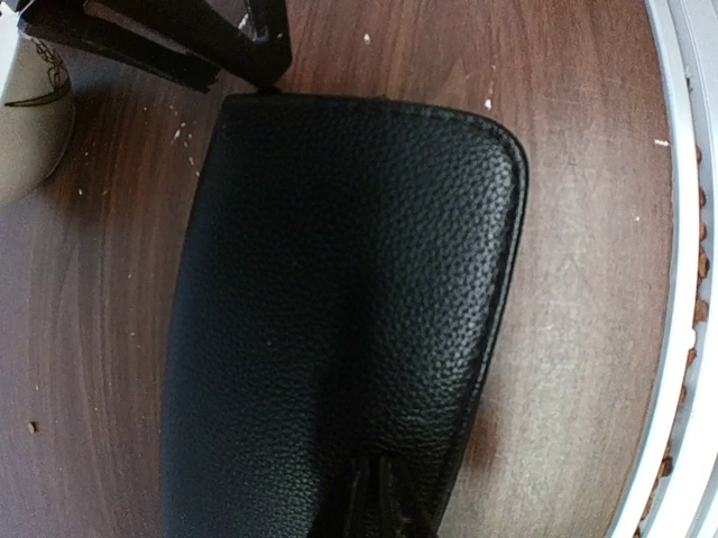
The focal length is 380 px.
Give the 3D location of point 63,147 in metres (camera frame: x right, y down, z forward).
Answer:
(-0.177, -0.077, 0.161)

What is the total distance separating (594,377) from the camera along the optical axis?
110 millimetres

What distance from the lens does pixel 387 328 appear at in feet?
0.298

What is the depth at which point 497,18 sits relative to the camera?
11.8 cm

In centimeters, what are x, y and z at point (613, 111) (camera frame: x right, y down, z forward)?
(8.9, -6.1, 10.8)

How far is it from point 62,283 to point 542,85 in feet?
0.819

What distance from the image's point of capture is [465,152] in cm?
8.7

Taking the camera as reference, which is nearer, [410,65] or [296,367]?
[296,367]

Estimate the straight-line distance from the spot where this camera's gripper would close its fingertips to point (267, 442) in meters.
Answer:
0.031

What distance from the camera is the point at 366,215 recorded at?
93 millimetres

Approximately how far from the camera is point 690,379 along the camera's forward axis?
101 millimetres

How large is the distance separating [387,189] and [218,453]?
0.093 meters

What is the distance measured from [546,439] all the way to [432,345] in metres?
0.065

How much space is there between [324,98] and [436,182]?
0.139ft

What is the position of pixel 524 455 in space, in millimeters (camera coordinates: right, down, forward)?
(54, 61, 114)

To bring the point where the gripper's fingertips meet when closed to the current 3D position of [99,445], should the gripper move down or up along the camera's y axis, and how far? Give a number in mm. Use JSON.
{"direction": "down", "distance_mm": 38}

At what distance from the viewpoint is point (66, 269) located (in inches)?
6.42

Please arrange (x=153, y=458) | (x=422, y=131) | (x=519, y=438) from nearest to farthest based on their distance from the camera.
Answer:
1. (x=422, y=131)
2. (x=519, y=438)
3. (x=153, y=458)

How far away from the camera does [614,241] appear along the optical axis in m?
0.109

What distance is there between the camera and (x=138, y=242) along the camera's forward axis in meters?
0.150

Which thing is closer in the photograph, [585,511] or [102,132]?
[585,511]

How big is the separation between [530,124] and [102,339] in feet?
0.688

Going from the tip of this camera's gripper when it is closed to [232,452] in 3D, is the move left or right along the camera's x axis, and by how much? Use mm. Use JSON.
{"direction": "left", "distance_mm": 42}

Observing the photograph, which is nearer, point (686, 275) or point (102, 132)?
point (686, 275)

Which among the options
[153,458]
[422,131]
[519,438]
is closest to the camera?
[422,131]

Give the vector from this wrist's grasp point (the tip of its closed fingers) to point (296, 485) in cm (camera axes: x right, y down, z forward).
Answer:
(-2.2, 0.6, 0.3)

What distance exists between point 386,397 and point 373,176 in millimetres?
55
